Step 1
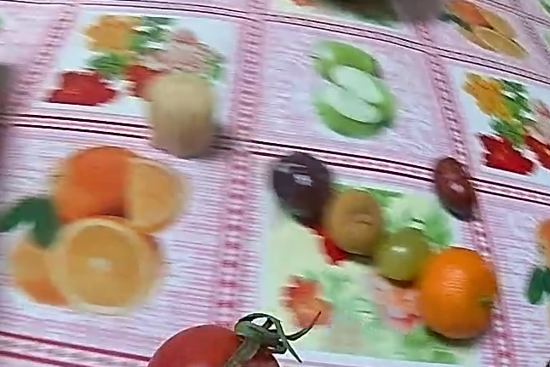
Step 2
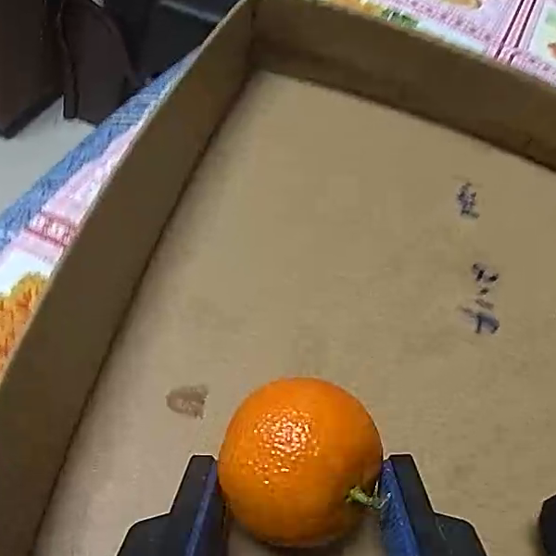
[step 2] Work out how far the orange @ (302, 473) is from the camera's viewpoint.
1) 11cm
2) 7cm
1)
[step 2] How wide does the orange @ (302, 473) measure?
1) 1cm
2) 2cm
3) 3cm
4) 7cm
3)
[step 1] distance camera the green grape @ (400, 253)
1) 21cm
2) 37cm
1)
